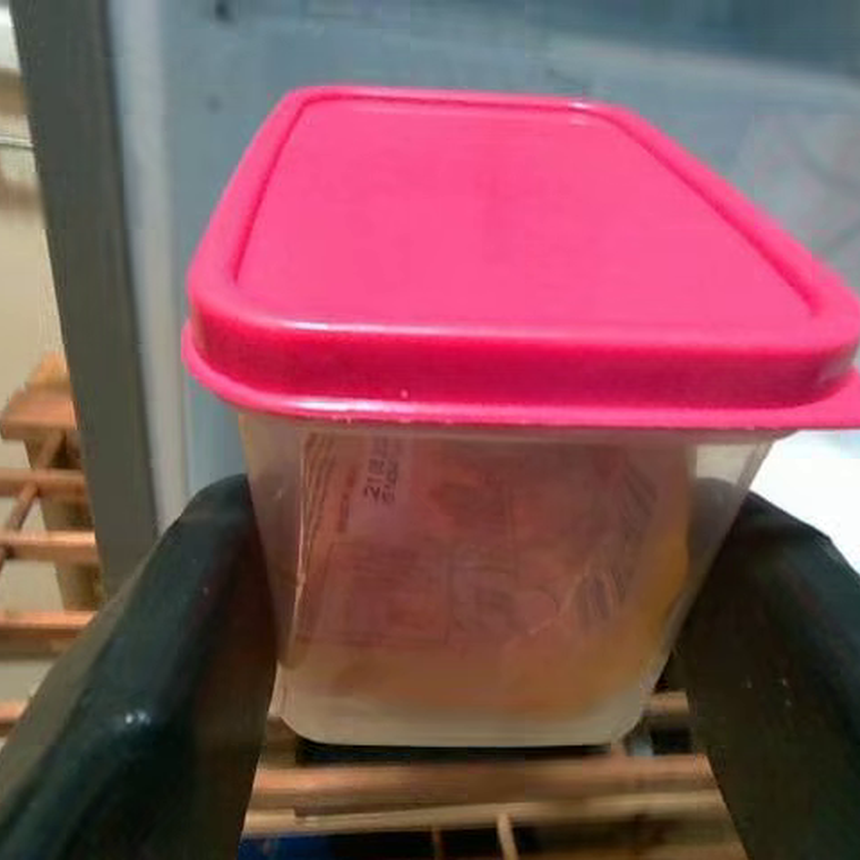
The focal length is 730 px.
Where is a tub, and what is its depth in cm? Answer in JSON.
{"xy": [500, 430], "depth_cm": 6.2}
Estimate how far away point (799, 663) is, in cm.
6.5
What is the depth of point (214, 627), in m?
0.07
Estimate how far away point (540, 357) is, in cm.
6.0
